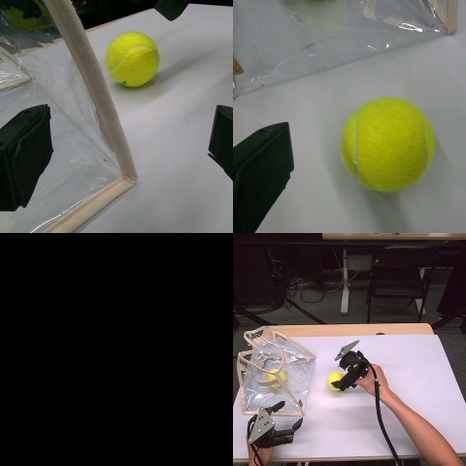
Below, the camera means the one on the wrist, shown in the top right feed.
the loose tennis ball @ 387,144 est. width	0.06 metres
the loose tennis ball @ 387,144 camera depth	0.12 metres
